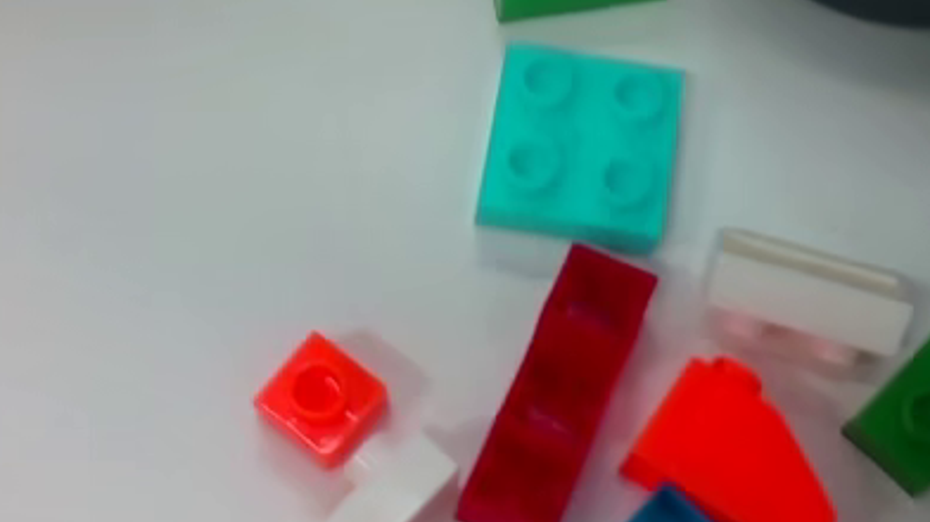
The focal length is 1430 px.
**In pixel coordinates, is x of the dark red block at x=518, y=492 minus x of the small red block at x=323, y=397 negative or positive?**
positive

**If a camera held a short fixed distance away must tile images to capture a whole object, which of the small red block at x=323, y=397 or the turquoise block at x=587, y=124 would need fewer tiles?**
the small red block

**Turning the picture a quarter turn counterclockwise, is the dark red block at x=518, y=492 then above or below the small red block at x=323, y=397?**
above

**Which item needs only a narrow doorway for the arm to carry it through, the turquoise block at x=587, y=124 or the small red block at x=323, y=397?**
the small red block

